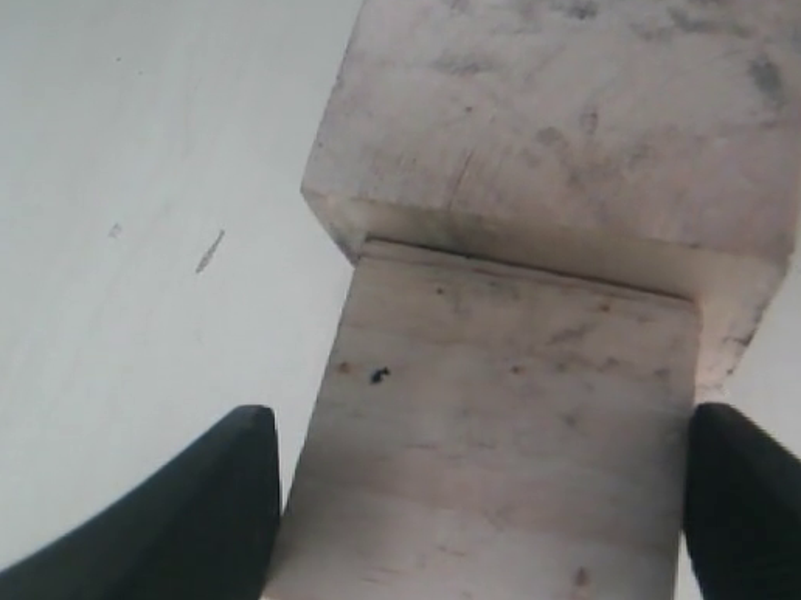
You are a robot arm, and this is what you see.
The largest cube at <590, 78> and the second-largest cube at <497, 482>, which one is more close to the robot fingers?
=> The second-largest cube
